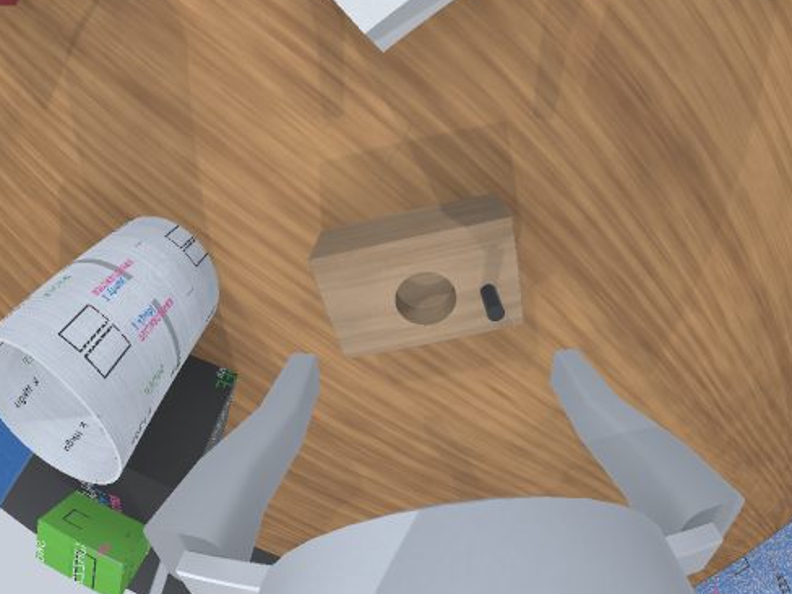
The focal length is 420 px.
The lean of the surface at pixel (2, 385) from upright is 0 degrees.
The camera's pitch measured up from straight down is 31 degrees.
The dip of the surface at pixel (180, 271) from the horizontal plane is 90 degrees.
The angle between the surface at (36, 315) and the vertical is 0 degrees.
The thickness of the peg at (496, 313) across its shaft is 0.007 m.
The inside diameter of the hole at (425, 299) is 0.025 m.
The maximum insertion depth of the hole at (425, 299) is 0.012 m.
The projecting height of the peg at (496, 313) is 0.017 m.
